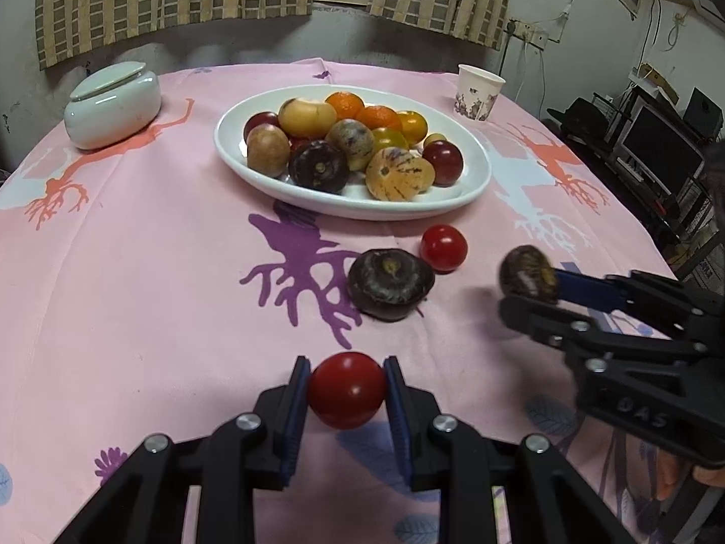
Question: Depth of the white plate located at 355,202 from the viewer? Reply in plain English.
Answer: Roughly 18.0 cm from the viewpoint.

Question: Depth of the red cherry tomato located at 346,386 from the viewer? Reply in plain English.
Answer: Roughly 10.5 cm from the viewpoint.

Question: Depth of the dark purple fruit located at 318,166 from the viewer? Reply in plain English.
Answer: Roughly 20.2 cm from the viewpoint.

